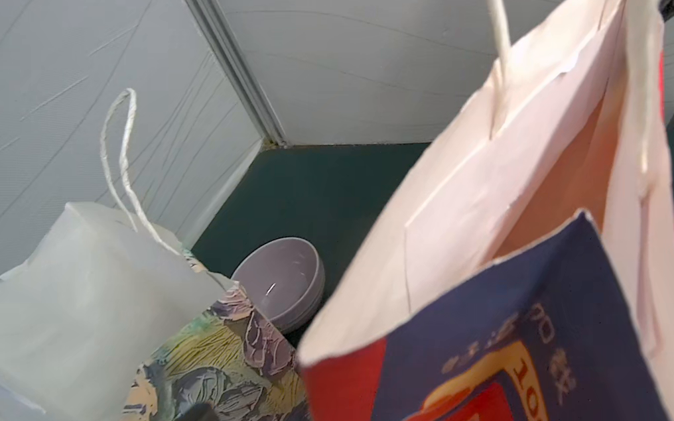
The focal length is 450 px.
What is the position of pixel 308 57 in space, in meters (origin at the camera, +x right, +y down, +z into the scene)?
(-0.043, -0.244, 0.766)

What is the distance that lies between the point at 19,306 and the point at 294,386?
20.3cm

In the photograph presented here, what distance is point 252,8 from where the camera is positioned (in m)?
0.747

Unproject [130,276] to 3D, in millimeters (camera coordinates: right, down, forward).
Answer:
(-164, 49, 423)

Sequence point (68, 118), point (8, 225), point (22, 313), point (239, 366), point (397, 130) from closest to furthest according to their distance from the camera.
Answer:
point (239, 366)
point (22, 313)
point (8, 225)
point (68, 118)
point (397, 130)

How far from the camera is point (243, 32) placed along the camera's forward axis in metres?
0.787

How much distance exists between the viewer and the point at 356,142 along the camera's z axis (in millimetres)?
859

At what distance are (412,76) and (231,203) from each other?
0.359 m

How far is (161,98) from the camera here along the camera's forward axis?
728 mm

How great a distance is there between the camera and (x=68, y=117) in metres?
0.623

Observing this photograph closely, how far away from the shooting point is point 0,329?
37.3 centimetres

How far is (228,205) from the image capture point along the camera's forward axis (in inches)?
31.42

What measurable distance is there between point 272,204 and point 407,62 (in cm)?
30.4

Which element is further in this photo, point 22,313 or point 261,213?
point 261,213

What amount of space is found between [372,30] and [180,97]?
12.39 inches

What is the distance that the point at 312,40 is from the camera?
0.741 meters

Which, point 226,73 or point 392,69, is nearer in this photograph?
point 392,69

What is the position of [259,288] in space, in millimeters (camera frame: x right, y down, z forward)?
(-87, 87, 587)

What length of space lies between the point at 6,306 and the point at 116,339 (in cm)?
8.4

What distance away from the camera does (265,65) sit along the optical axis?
815 mm

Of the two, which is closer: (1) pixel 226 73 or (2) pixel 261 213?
(2) pixel 261 213

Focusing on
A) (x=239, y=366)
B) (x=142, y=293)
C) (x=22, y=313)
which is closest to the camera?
(x=239, y=366)

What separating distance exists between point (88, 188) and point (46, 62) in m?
0.146
